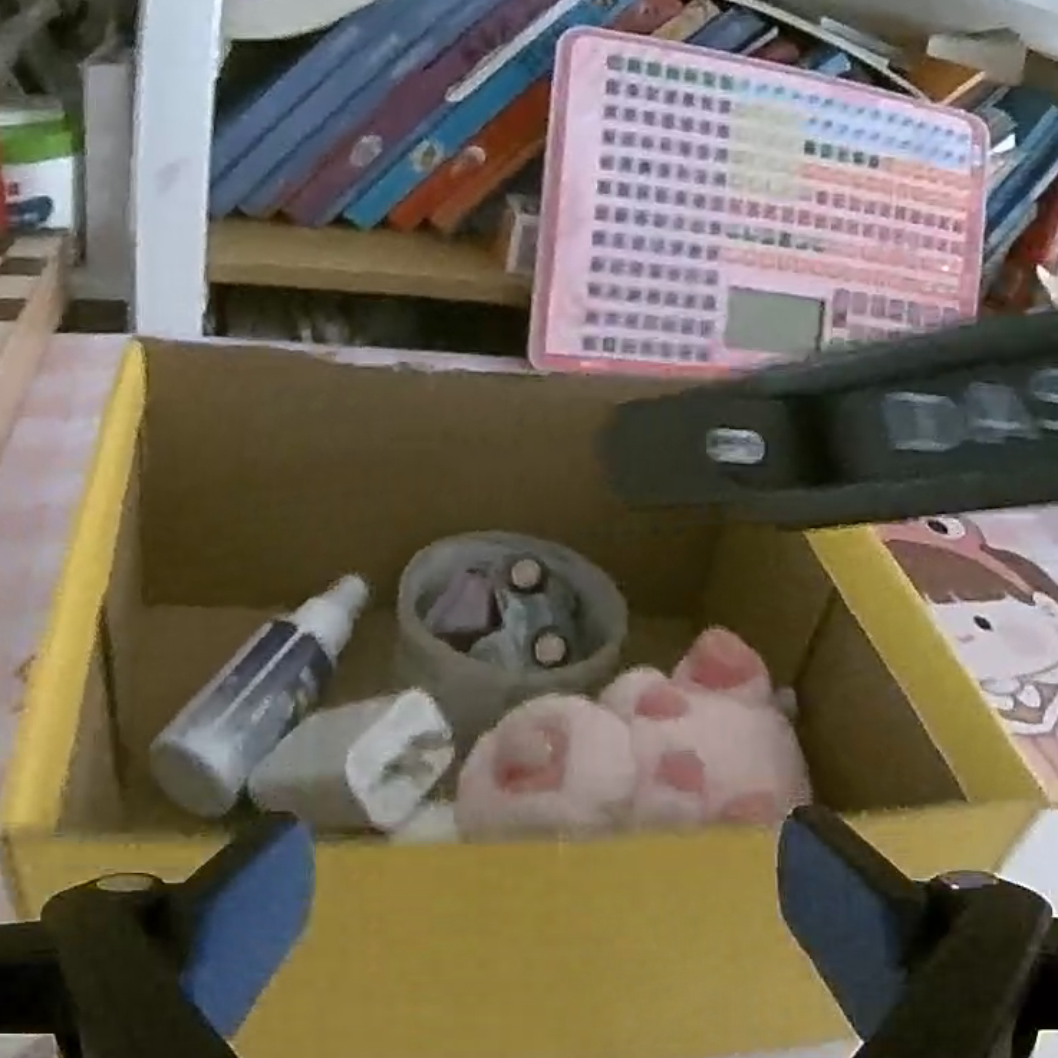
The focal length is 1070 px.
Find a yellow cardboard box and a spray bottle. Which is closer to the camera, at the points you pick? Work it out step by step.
Yellow cardboard box: at (485, 916), depth ≈ 22.0 cm
Spray bottle: at (260, 696), depth ≈ 34.0 cm
Comparison: 22.0 < 34.0
Closer: yellow cardboard box
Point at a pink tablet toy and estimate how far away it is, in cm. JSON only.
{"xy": [755, 213], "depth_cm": 64.2}
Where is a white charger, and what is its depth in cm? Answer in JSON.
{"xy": [372, 765], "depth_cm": 30.7}
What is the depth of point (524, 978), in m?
0.240
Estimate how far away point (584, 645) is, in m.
0.384
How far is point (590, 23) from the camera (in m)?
0.618
